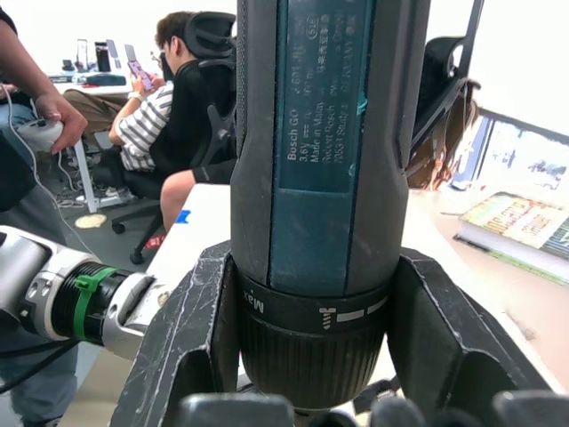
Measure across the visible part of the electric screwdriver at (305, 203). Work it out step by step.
True size ≈ 3.5 cm
Opposite edges: (231, 201), (405, 207)
Size in the image = sqrt((405 - 231)^2 + (207 - 201)^2) = 174 px
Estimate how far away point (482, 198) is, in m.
0.632
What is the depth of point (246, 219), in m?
0.069
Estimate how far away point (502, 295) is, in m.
0.388
